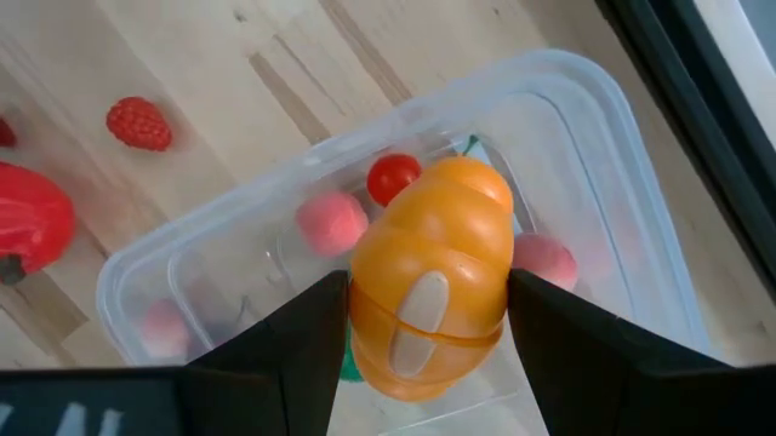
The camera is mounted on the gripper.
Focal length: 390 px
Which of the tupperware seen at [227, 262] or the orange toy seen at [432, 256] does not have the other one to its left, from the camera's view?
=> the tupperware
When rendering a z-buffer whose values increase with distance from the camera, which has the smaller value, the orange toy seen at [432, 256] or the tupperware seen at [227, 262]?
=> the orange toy
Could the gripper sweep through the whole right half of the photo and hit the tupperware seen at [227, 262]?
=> no
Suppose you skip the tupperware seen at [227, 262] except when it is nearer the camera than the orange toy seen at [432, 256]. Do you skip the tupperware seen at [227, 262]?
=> yes
